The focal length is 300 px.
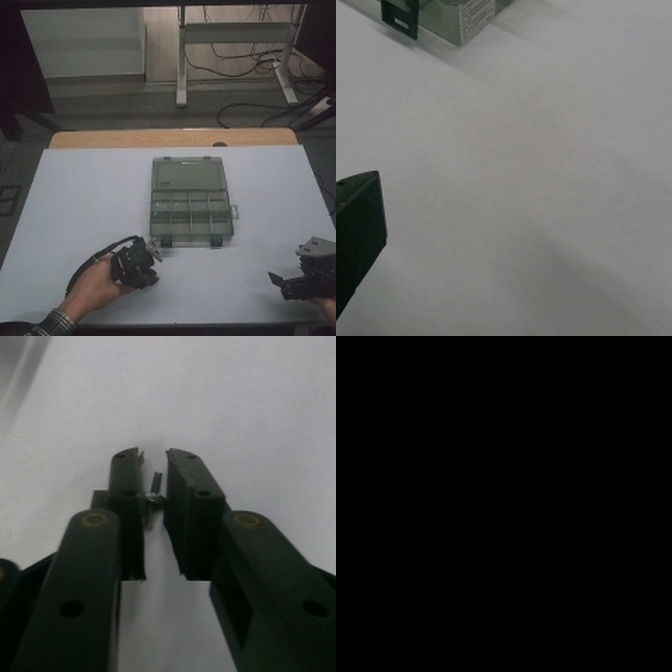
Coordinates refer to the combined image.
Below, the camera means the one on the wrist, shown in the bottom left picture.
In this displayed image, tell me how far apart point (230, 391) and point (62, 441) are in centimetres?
6.5

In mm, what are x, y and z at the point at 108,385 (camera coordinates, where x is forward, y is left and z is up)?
(107, 21, 42)

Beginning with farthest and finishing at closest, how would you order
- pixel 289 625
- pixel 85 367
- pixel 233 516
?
pixel 85 367 → pixel 233 516 → pixel 289 625

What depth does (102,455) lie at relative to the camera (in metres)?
0.107

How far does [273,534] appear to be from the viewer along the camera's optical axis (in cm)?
7.7

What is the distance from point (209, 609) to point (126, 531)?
1.97 inches

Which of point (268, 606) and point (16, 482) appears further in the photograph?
point (16, 482)

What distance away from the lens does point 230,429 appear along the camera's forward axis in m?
0.117

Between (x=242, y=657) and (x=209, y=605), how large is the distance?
4.4 cm

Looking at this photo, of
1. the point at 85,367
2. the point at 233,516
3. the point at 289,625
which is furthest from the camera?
the point at 85,367

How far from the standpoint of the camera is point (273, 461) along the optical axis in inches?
4.73

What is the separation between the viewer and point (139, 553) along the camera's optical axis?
88 millimetres

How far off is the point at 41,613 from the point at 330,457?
0.119m

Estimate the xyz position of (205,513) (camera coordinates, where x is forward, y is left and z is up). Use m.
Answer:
(0.084, -0.010, -0.002)

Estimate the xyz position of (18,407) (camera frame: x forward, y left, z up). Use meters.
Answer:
(0.101, 0.052, 0.034)

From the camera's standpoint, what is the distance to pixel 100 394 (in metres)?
0.107

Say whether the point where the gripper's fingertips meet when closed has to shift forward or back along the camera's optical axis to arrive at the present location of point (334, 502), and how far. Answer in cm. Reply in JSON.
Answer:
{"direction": "forward", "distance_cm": 1.8}

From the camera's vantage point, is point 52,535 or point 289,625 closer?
point 289,625

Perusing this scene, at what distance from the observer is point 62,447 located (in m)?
0.104

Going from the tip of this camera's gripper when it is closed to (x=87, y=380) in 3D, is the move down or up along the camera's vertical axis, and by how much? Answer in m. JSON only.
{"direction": "up", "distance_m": 0.040}

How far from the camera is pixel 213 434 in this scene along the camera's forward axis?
0.115 m

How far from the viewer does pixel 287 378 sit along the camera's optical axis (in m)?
0.122

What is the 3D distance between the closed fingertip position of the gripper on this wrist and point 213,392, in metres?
0.044

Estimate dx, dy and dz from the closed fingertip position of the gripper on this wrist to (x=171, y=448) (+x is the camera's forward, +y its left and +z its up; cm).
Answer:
(0.4, -0.8, 1.6)

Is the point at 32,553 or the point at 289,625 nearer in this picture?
the point at 289,625

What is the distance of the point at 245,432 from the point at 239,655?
78mm

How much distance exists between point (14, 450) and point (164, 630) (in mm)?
84
